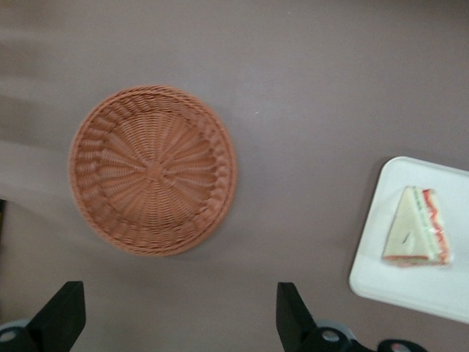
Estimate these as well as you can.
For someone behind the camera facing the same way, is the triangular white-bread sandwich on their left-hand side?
No.
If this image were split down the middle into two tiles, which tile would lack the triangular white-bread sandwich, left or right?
Left.
